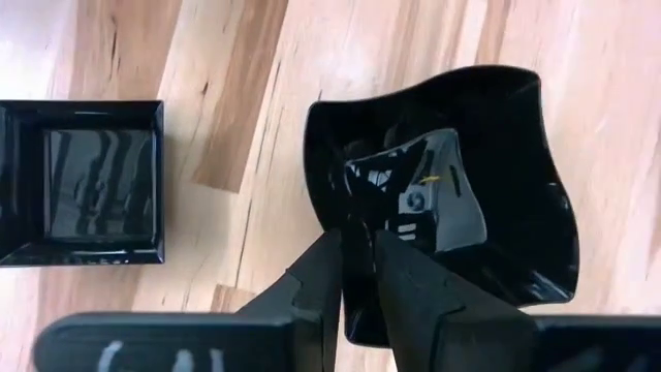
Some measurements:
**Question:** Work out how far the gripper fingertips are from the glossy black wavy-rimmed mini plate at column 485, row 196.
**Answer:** 0.056 m.

